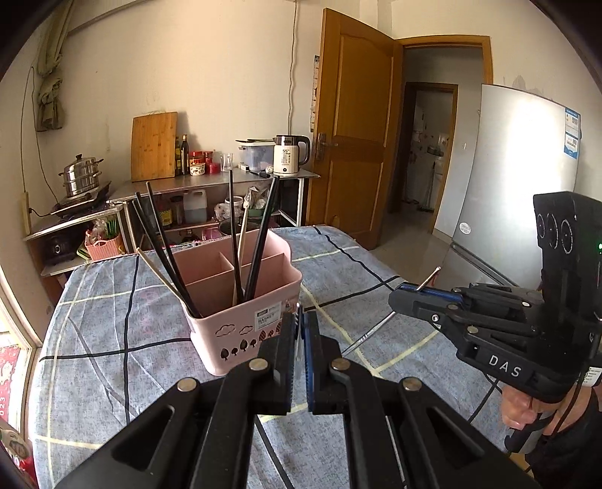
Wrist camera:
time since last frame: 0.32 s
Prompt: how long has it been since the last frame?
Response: it's been 0.32 s since the last frame.

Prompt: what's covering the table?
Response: a grayish-blue checked tablecloth

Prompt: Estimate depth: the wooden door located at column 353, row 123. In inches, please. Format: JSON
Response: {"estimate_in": 52.7}

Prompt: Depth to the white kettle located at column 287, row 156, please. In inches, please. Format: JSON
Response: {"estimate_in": 46.4}

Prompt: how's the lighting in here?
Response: fairly bright and even

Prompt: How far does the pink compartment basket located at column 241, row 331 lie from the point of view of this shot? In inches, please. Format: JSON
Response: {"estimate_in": 10.0}

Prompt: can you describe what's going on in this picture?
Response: a black gripper is reaching over a cloth-covered table toward a pink holder with chopsticks in it, while a second hand-held gripper on the right holds a thin stick. behind the table there's a shelf with kitchen stuff, an open door and a silver fridge.

